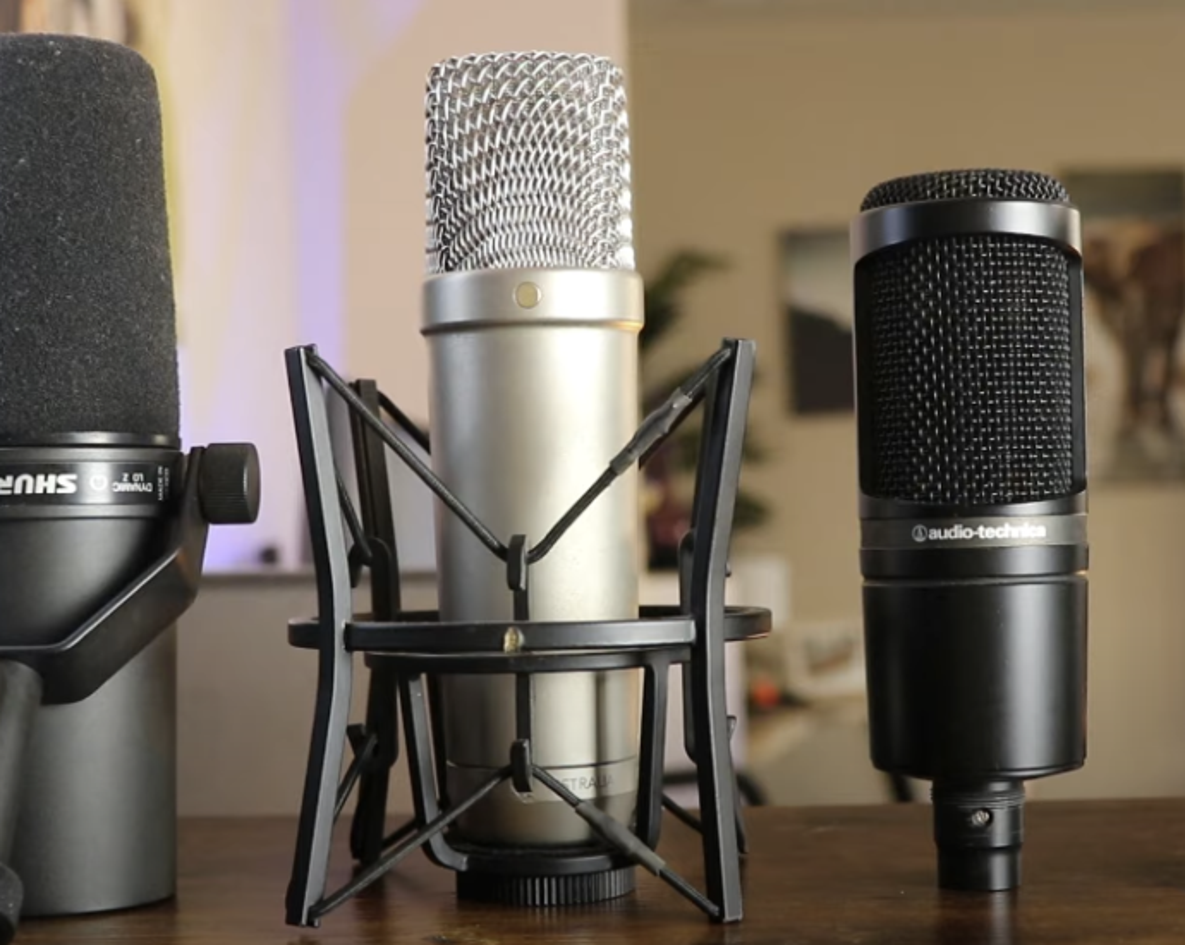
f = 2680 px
> What depth would a depth sensor at the camera report for the microphone at pixel (533, 432)? Tell me briefly.
Approximately 23.6 inches.
> What depth would a depth sensor at the camera report for the black microphone at pixel (971, 500)? Tell me briefly.
Approximately 23.6 inches.
> What depth would a depth sensor at the camera report for the spot at pixel (572, 299)? Tell me briefly.
Approximately 23.6 inches.
> What depth would a depth sensor at the camera report for the spot at pixel (488, 811)? Tell me briefly.
Approximately 24.0 inches.
> What depth would a depth sensor at the camera report for the spot at pixel (613, 753)? Tell me briefly.
Approximately 23.9 inches.
